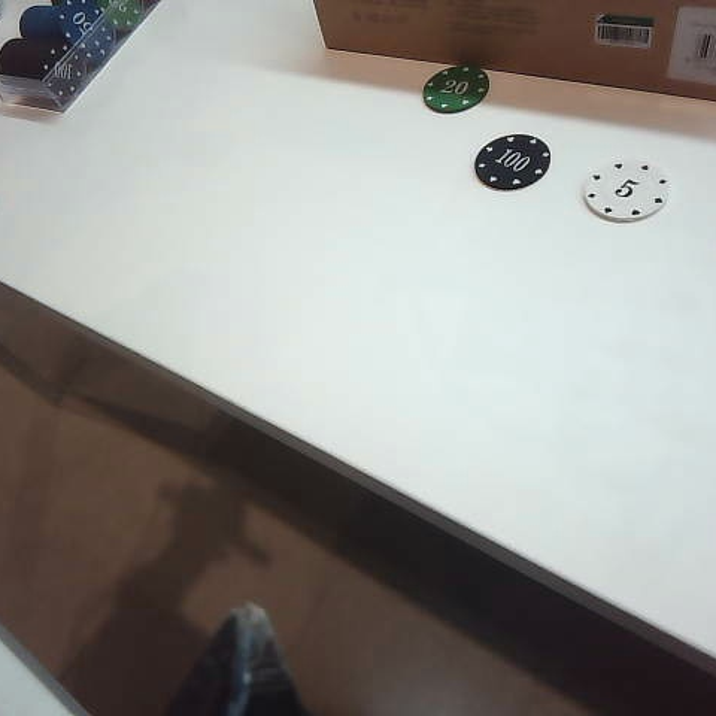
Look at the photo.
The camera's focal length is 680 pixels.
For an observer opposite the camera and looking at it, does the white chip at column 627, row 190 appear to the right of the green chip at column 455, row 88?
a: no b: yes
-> a: no
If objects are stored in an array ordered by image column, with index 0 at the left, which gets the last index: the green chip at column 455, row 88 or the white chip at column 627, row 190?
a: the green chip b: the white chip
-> b: the white chip
